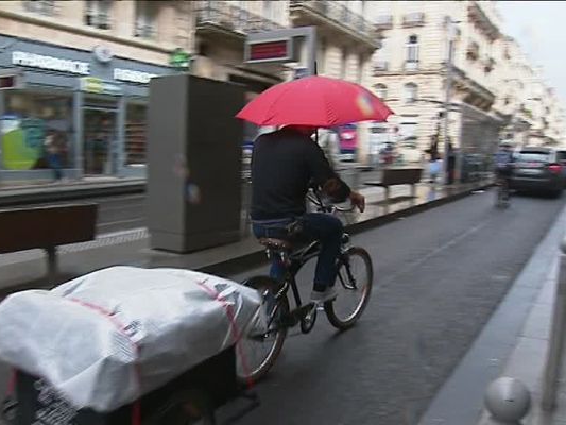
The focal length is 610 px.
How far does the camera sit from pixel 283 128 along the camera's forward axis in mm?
4430

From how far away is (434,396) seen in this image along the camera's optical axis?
4076mm

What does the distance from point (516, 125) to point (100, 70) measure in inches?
1482

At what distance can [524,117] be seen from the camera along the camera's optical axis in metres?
74.7

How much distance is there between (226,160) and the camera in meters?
8.03

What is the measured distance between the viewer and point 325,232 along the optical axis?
4.63 meters

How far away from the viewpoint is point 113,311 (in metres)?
2.39

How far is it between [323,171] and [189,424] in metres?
2.11

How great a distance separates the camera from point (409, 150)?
153 ft

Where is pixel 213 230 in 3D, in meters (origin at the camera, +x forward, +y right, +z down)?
(7.99, -0.91, 0.23)

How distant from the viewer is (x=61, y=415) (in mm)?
2440

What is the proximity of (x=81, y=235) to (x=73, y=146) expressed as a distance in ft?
46.7

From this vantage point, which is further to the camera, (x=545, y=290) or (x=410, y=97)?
(x=410, y=97)

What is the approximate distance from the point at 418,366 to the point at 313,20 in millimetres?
28604

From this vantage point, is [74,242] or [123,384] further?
[74,242]

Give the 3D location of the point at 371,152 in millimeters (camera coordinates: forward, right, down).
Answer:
(38505, 5573, -3796)

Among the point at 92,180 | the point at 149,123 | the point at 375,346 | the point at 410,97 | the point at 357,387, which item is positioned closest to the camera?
the point at 357,387

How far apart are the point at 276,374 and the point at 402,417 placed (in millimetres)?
976

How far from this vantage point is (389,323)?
18.5ft

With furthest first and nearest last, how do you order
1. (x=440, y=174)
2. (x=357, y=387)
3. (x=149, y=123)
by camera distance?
(x=440, y=174) > (x=149, y=123) > (x=357, y=387)

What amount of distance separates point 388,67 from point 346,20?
1821cm

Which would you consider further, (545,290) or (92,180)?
(92,180)

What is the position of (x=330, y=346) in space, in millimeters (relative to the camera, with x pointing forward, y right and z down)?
(4945, 388, 1093)
